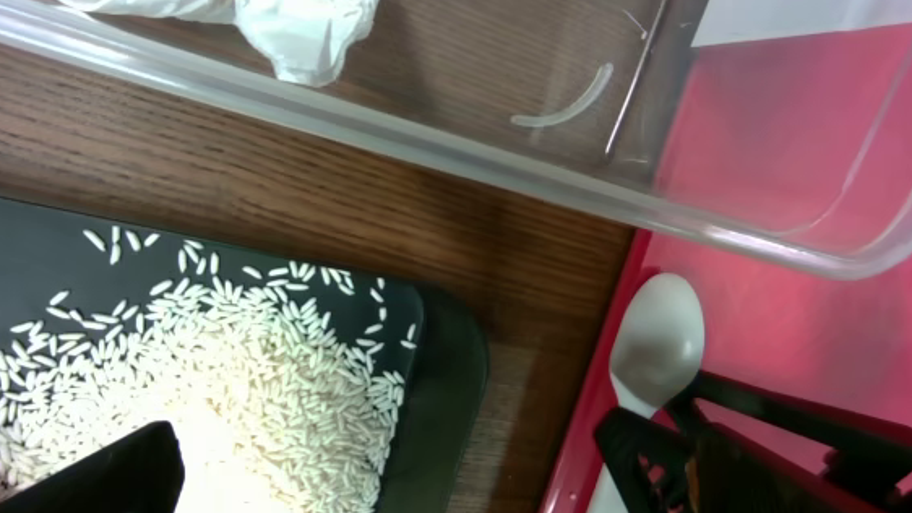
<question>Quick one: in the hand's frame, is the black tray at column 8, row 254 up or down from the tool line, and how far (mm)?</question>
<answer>up: 9mm</answer>
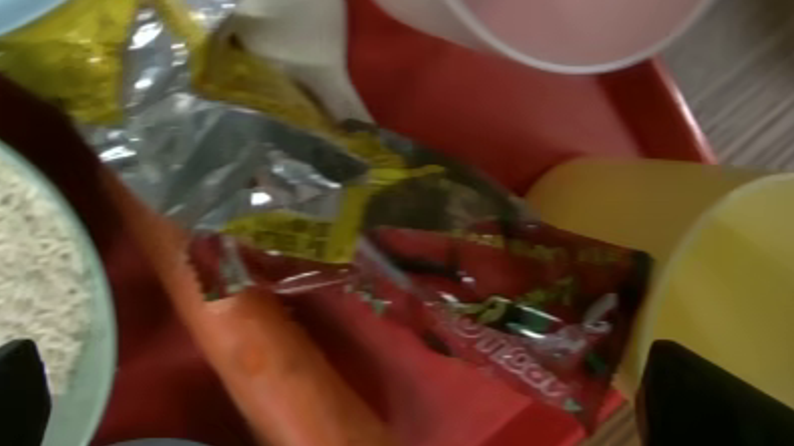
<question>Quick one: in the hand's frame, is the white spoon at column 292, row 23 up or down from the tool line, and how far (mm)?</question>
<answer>up: 19mm</answer>
